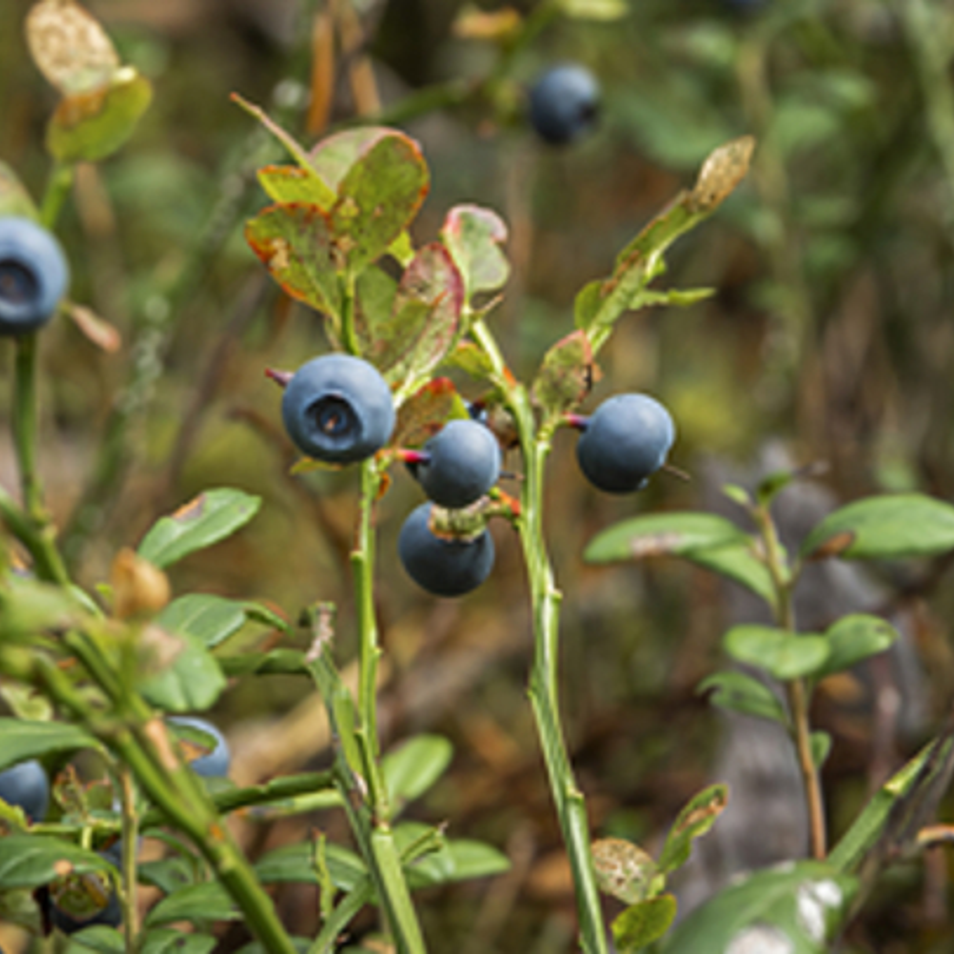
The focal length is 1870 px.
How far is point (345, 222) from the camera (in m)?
0.132
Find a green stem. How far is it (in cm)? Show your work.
Location: (795, 684)
Edge pixels: (766, 500), (818, 858)
Size in the image = √((818 − 766)² + (858 − 500)²) = 362 px
Real size ≈ 3.4 cm
Depth = focal length × real size ÷ size in the image = 1870 × 3.4 ÷ 362 = 17.6 cm
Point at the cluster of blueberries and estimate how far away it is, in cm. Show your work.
Location: (458, 458)
Edge pixels: (288, 434), (656, 472)
Size in the image = √((656 − 288)² + (472 − 434)²) = 370 px
Real size ≈ 2.6 cm
Depth = focal length × real size ÷ size in the image = 1870 × 2.6 ÷ 370 = 13.1 cm
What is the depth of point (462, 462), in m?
0.131
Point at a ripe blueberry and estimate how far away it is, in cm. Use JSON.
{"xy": [338, 408], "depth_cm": 13.0}
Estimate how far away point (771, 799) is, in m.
0.229
